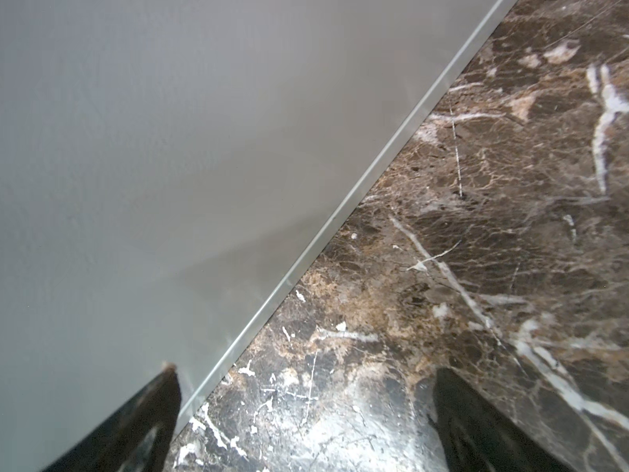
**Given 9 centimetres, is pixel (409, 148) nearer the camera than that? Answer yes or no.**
No.

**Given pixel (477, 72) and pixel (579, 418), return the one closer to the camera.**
That would be pixel (579, 418).

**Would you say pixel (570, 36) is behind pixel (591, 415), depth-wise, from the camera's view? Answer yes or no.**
Yes.

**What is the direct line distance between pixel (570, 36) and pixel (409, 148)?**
10.6 centimetres or so.

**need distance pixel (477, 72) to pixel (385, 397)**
I'd say 20.4 centimetres.

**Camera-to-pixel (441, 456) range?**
Its depth is about 14.6 centimetres.

